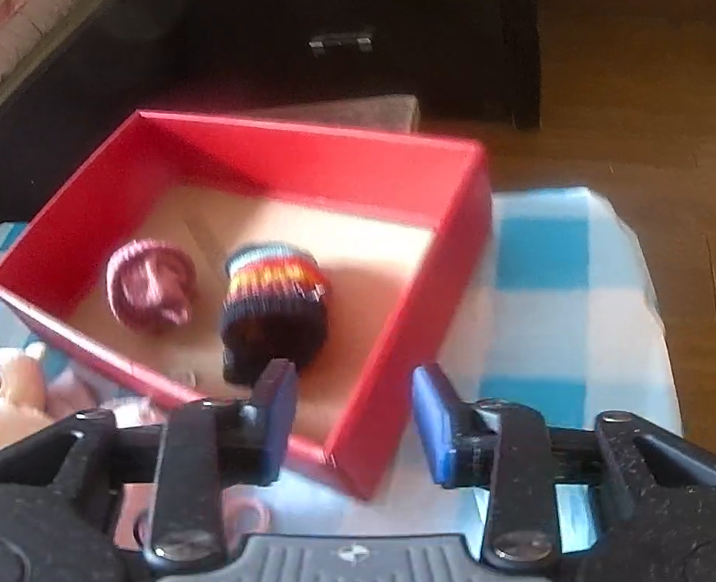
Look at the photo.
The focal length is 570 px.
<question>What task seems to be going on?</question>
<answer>The gripper seems to be moving small knitted items into or out of an open box.</answer>
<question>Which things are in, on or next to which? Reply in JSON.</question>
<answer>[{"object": "striped knitted item", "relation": "in", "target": "red box"}, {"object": "pink knitted item", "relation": "in", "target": "red box"}, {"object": "pink knitted item", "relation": "next to", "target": "striped knitted item"}, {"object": "red box", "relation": "on", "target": "checked cloth"}]</answer>
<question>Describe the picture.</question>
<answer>A black gripper with blue pads reaches toward an open red box holding a pink and a striped knitted item, set on a blue-and-white checked cloth.</answer>
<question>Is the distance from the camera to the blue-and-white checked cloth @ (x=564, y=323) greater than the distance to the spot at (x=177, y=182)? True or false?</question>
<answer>false</answer>
